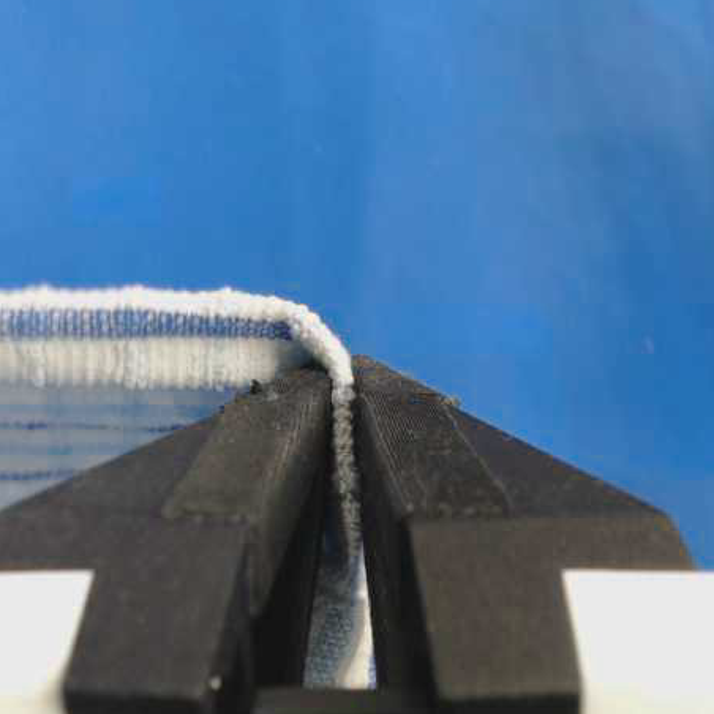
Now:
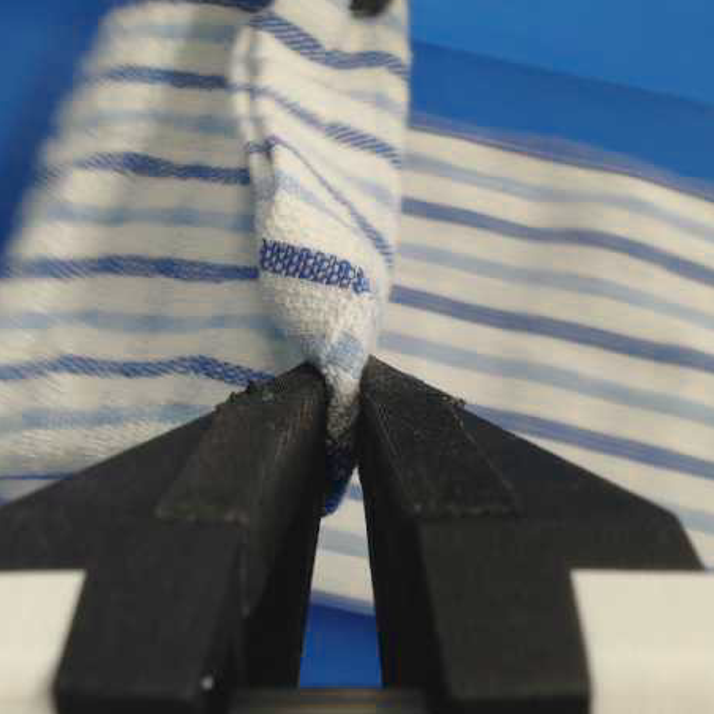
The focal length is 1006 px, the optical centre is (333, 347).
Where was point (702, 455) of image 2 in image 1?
out of view
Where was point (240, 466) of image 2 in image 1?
on the gripper
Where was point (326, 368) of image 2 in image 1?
moved
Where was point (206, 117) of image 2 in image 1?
out of view
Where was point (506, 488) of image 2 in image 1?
on the gripper
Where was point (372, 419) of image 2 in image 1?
on the gripper
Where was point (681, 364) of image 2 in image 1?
out of view
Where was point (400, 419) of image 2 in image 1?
on the gripper
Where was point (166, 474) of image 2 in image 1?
on the gripper
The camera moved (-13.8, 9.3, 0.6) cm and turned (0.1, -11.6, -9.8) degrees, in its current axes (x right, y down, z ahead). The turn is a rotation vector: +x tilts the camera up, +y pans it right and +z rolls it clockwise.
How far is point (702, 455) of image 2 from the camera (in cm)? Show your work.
Same point in image 1: out of view, so can't triangulate
Estimated depth ≈ 24.3 cm
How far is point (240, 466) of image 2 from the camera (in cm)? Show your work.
Same point in image 1: it moves with the camera, so can't triangulate
Estimated depth ≈ 10.7 cm
